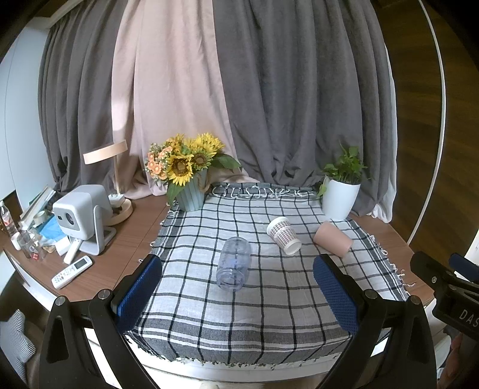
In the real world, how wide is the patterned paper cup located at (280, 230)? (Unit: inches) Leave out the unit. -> 2.3
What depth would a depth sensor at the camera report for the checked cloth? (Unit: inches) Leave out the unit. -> 12.0
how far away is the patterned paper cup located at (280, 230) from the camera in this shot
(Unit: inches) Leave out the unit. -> 18.9
